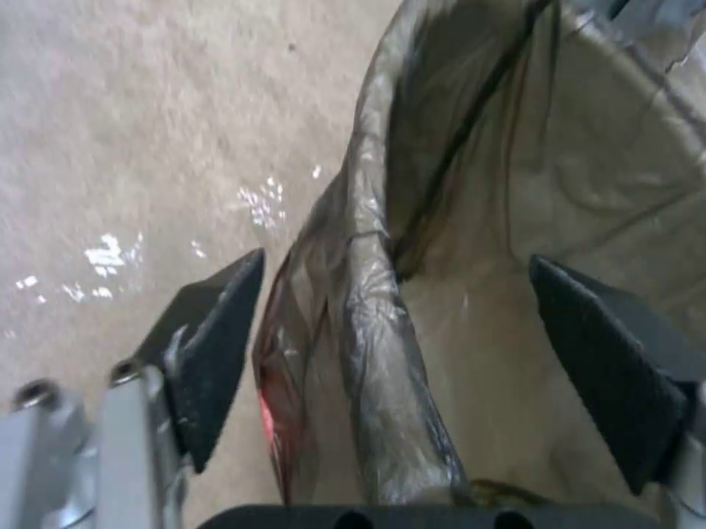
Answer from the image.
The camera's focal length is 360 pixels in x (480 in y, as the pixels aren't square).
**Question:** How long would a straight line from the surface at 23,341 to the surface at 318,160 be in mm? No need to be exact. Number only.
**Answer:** 287

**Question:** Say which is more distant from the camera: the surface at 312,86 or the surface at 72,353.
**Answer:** surface at 312,86

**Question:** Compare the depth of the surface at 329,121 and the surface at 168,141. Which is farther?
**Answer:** surface at 329,121

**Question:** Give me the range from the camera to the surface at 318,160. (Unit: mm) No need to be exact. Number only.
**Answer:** 412

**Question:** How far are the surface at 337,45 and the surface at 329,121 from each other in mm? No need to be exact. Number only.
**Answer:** 98

